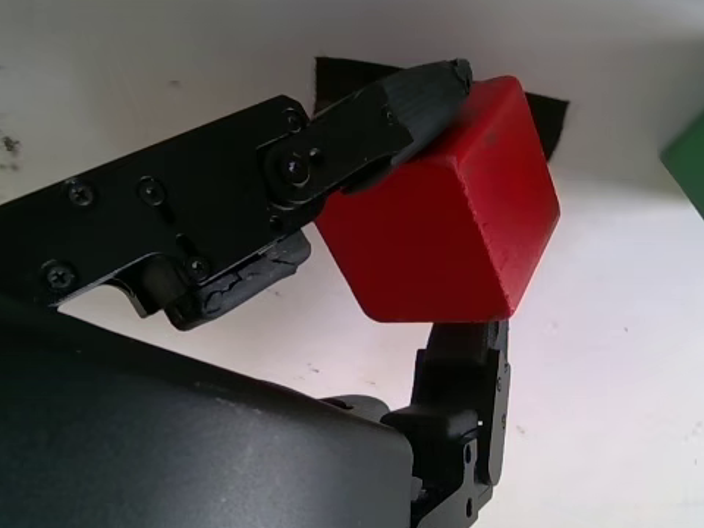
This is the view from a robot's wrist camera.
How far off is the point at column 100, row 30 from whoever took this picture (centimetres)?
17.7 cm.
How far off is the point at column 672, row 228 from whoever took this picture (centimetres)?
23.4 cm.
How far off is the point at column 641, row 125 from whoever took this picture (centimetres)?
20.0 cm.
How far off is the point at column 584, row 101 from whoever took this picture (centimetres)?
19.4 cm.
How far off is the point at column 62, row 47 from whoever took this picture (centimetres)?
18.0 cm.
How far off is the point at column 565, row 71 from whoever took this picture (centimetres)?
18.7 cm.
